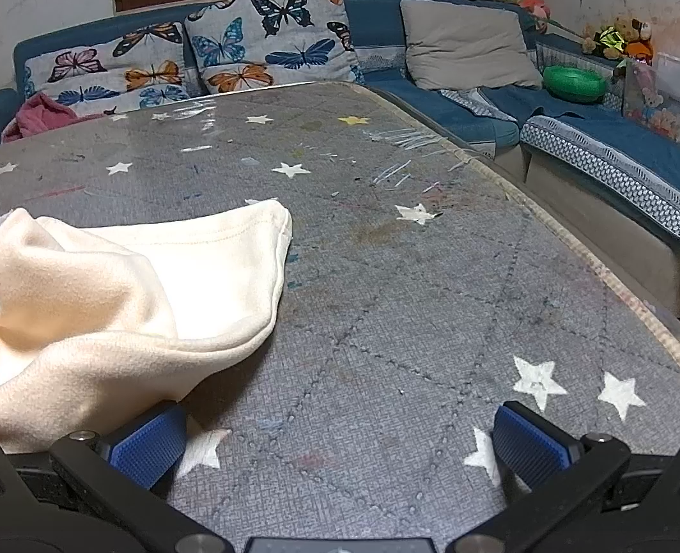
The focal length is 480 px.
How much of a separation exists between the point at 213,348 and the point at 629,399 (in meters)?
0.155

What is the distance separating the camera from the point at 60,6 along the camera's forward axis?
4.294ft

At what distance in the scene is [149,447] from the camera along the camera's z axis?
103mm

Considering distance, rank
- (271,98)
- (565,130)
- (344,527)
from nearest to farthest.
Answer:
(344,527), (271,98), (565,130)

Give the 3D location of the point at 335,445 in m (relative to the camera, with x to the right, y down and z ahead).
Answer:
(-0.002, 0.055, 0.148)

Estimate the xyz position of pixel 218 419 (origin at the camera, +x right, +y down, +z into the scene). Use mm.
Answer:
(-42, 49, 155)

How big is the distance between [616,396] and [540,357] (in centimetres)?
3.6

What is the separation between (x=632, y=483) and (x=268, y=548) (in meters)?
0.071

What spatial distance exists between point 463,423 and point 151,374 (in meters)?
0.103

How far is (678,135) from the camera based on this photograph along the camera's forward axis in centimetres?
116.1

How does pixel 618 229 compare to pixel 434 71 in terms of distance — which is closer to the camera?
pixel 618 229

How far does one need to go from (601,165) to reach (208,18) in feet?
4.271

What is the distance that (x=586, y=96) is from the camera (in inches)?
57.08

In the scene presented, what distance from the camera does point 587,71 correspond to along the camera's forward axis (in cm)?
148.8

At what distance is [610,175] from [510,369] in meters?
1.117

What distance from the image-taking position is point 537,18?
172.8 cm

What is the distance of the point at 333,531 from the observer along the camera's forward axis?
123 mm

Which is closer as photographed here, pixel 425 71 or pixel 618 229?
pixel 618 229

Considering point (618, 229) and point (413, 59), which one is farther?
point (413, 59)

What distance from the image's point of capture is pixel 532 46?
1.726m

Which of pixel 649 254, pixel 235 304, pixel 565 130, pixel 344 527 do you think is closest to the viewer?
pixel 344 527

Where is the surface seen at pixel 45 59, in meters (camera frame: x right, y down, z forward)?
(-0.994, -0.739, 1.253)

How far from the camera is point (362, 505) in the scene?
0.428 feet
